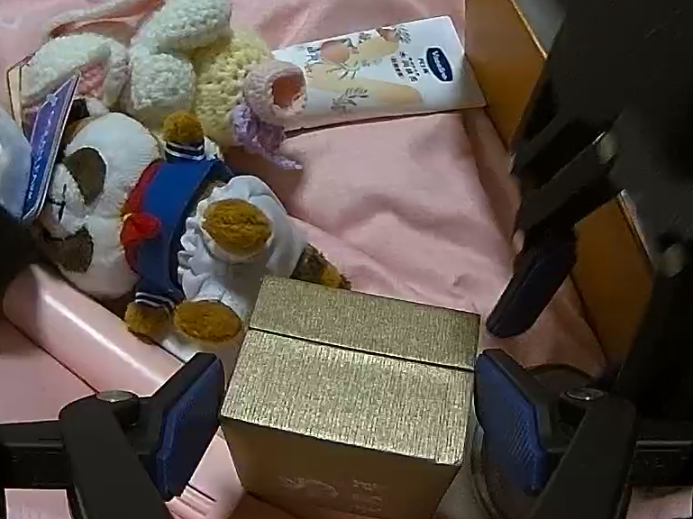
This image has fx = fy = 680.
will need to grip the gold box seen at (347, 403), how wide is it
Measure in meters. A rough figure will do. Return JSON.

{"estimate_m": 0.05}

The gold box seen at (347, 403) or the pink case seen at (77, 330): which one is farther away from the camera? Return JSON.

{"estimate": "pink case"}

